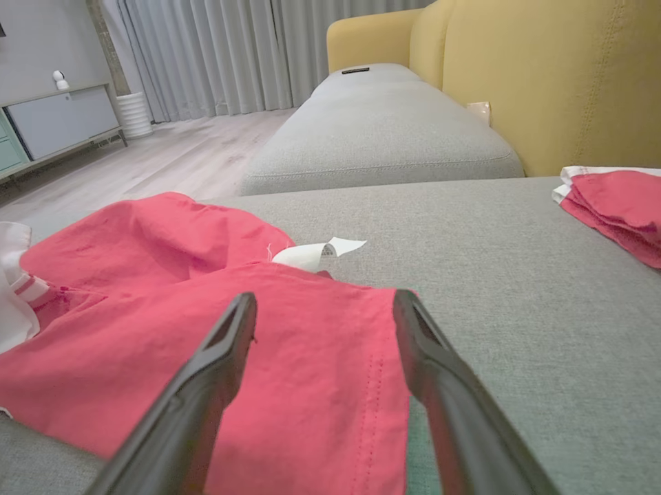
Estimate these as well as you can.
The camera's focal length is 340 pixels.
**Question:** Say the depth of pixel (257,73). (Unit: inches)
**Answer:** 140.5 in.

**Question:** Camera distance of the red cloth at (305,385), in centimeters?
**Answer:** 14.0 cm.

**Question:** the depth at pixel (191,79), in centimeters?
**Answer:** 363.7 cm.

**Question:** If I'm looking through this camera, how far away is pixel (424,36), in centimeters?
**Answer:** 188.1 cm.

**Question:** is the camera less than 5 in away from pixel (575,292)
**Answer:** Nope.

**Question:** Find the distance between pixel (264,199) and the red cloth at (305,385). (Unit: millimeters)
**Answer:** 321 mm.

